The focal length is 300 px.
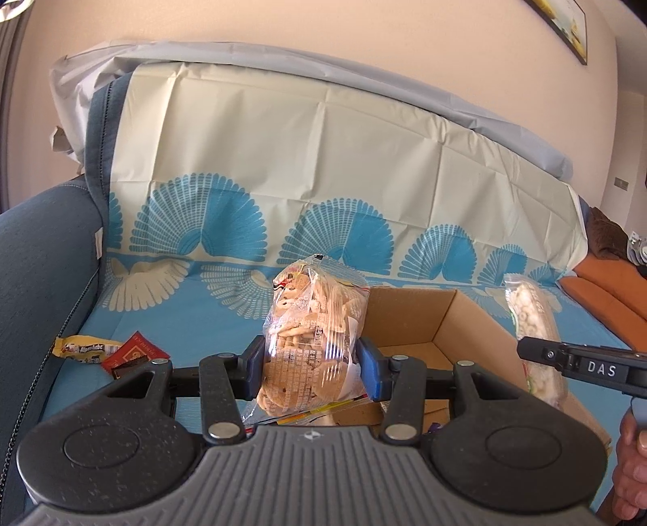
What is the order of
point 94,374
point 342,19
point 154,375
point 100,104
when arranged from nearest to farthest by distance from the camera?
1. point 154,375
2. point 94,374
3. point 100,104
4. point 342,19

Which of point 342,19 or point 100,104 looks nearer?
point 100,104

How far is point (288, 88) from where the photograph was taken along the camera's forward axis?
526mm

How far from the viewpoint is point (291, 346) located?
0.128m

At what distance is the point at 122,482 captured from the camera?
1.49 inches

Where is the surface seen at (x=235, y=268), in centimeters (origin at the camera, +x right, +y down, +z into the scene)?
(-15.3, -0.5, 57.0)

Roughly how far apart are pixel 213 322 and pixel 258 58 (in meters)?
0.516

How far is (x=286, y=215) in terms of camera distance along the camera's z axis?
1.909 ft

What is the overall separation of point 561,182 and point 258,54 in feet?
3.975

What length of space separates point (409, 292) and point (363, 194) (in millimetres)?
298

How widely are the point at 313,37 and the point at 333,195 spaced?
44.6 centimetres

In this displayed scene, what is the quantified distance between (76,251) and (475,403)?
49.4cm

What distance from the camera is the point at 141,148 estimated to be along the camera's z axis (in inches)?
18.02

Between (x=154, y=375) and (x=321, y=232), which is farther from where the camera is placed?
(x=321, y=232)

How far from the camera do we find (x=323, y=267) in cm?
15.3

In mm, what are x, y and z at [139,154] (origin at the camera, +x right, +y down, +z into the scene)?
(-325, -215, 459)

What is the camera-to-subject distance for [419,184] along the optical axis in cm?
67.0

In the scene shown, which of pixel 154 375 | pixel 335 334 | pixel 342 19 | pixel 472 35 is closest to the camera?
pixel 154 375

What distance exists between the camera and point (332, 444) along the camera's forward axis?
58 mm

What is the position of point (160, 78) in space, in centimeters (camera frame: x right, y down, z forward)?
(-30.1, -37.6, 44.2)

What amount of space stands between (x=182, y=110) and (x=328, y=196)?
0.343 metres

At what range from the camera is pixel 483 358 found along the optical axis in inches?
14.62

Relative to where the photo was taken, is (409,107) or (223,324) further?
(409,107)
